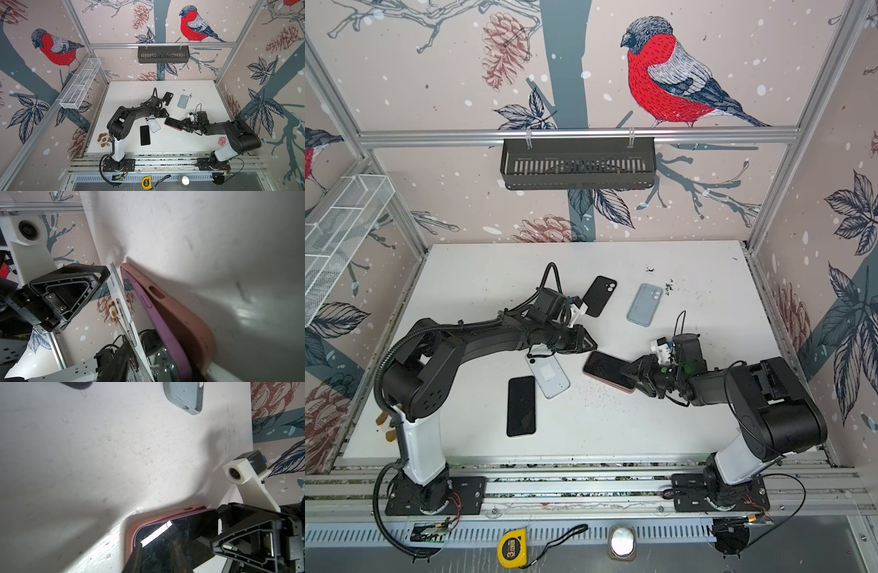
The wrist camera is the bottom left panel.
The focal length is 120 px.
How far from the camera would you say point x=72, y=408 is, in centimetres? 8.7 centimetres.
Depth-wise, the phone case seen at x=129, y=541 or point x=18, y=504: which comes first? Point x=18, y=504.
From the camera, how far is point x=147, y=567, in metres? 0.119 metres.
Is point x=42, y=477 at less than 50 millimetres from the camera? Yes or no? No.
